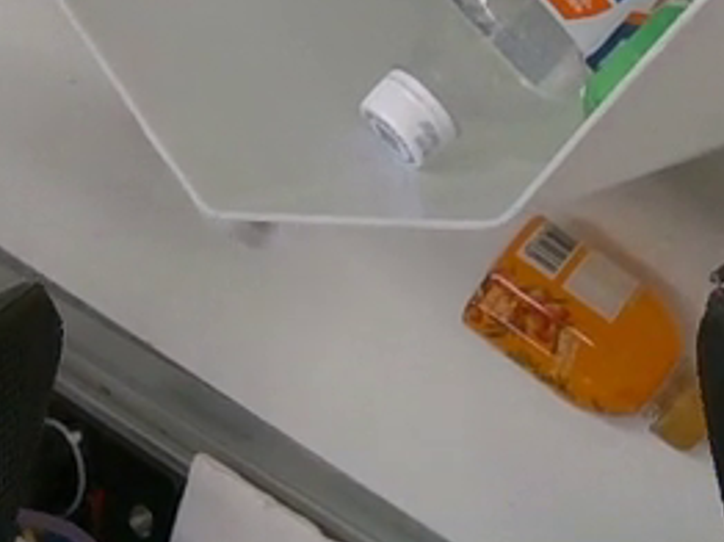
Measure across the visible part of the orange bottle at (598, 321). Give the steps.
Actual span: about 6.1 cm
Edges: (554, 385), (633, 272)
Span in the image = sqrt((633 - 554)^2 + (385 - 272)^2) = 138 px
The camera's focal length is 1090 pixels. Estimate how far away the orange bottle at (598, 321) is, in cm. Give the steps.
Depth = focal length * actual span / span in the image = 1090 * 6.1 / 138 = 48.2 cm
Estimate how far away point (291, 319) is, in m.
0.631
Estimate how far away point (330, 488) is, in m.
0.617
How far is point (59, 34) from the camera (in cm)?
74.2
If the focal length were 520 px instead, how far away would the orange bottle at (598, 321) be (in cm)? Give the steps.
Depth = focal length * actual span / span in the image = 520 * 6.1 / 138 = 23.0 cm
